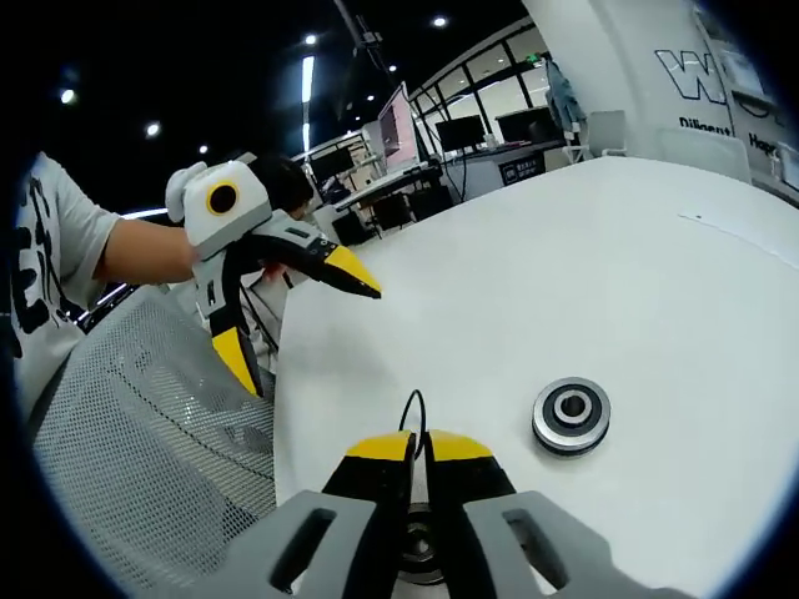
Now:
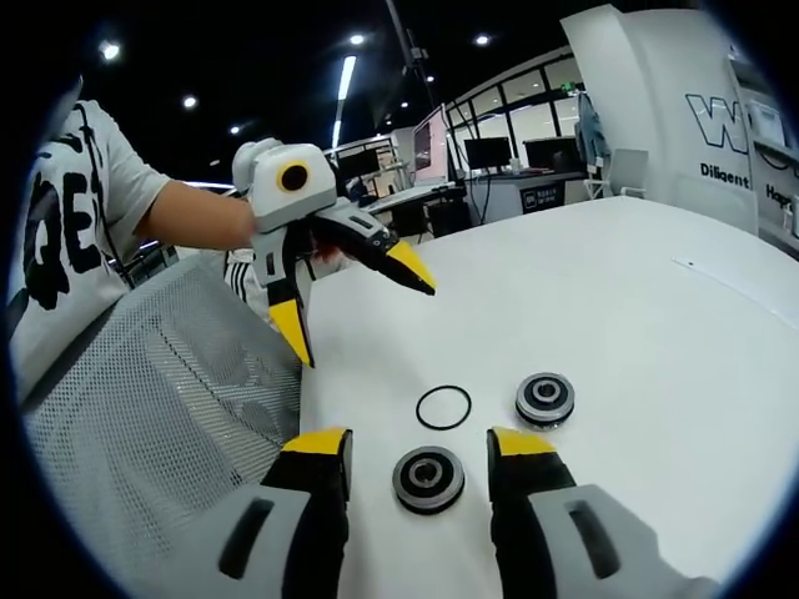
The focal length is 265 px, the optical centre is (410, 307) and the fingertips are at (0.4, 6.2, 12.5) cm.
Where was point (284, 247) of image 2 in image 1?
[223, 273]
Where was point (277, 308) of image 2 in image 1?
[220, 339]
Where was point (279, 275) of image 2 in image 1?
[219, 303]
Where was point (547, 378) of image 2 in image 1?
[572, 387]
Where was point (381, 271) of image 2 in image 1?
[324, 280]
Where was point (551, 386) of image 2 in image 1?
[578, 399]
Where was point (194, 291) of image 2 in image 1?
[151, 325]
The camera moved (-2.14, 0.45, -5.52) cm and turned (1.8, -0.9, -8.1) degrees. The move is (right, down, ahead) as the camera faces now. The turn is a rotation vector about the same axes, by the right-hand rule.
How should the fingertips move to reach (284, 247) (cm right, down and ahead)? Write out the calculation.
Match in image 1: (223, 273)
Lens distortion: too large to triangulate
Estimated depth ≈ 19.5 cm
Right of the camera ≈ -10.3 cm
Down from the camera ≈ -4.9 cm
Offset = (right, down, depth) - fingertips = (-10.3, -4.9, 19.5) - (0.4, 6.2, 12.5) = (-10.7, -11.1, 7.0) cm
Between the fingers? no
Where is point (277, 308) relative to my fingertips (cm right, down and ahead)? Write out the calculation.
Match in image 1: (220, 339)
Lens distortion: too large to triangulate
Estimated depth ≈ 16.5 cm
Right of the camera ≈ -9.0 cm
Down from the camera ≈ 0.1 cm
Offset = (right, down, depth) - fingertips = (-9.0, 0.1, 16.5) - (0.4, 6.2, 12.5) = (-9.4, -6.1, 4.0) cm
Between the fingers? no
